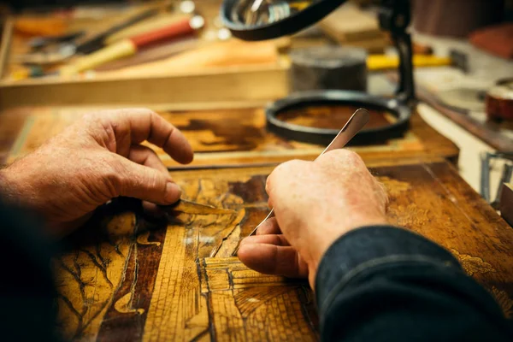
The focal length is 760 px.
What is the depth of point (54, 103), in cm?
96.1
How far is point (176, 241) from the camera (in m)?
0.64
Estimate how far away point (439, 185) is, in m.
0.70
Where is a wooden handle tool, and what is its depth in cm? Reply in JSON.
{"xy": [133, 44], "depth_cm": 109.4}
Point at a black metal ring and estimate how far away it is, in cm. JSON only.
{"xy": [337, 100], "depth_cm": 88.5}
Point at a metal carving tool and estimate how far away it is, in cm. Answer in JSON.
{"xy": [335, 144], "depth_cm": 61.1}
